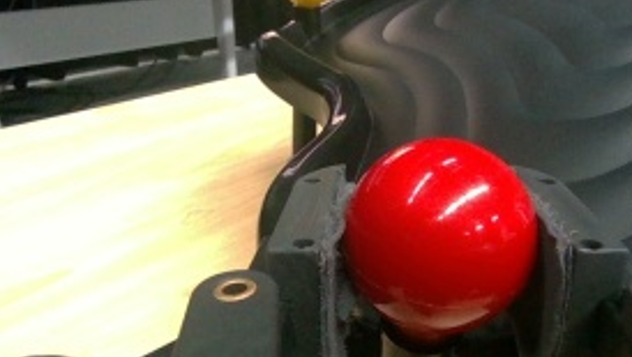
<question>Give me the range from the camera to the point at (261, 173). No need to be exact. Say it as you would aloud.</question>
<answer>thirty-seven centimetres</answer>
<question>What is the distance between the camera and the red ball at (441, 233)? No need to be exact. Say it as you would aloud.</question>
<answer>eight centimetres</answer>
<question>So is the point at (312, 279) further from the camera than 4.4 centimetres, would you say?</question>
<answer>yes</answer>
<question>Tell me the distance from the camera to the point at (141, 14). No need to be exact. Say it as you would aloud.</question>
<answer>one hundred sixty-eight centimetres</answer>
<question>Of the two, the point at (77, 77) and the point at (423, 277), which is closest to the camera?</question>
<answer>the point at (423, 277)</answer>
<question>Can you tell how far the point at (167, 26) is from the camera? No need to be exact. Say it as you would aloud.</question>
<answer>one hundred seventy-five centimetres</answer>
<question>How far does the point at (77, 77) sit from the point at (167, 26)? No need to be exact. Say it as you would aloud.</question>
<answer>fifty-eight centimetres</answer>
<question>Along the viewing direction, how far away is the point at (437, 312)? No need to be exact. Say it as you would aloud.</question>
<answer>eight centimetres</answer>
